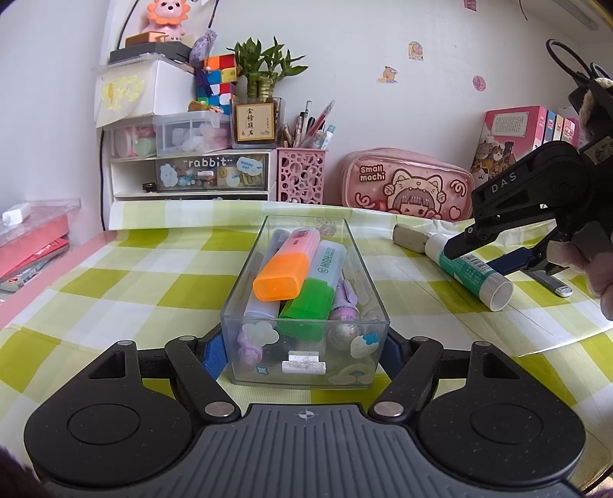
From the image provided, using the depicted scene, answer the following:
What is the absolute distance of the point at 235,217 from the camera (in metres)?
0.319

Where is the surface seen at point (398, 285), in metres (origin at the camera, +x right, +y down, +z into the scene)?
(0.080, 0.023, 0.239)

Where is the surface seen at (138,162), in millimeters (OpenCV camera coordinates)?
(-232, -133, 335)

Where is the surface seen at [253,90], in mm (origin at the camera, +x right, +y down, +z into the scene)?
(-79, -252, 373)

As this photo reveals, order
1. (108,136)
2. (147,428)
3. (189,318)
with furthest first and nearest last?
(108,136)
(189,318)
(147,428)

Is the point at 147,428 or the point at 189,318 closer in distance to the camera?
the point at 147,428

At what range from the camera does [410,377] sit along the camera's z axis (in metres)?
0.072

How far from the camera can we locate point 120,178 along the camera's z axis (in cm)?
32.5

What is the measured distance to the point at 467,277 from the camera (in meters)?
0.215

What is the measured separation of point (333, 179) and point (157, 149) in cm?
27.9

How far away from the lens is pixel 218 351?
0.113 m

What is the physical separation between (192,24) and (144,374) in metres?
0.532

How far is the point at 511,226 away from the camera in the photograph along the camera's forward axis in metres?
0.158

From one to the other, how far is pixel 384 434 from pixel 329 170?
0.450m

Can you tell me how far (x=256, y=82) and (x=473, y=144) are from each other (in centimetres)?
40.4

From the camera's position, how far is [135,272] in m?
0.233

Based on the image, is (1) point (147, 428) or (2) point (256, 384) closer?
(1) point (147, 428)

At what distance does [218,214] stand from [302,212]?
9.7cm

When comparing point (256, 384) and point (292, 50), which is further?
point (292, 50)

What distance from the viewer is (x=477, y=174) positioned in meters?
0.440

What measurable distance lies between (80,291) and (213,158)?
0.691 ft

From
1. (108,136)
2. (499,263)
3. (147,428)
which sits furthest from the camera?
(108,136)

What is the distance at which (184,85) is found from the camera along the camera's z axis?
12.34 inches
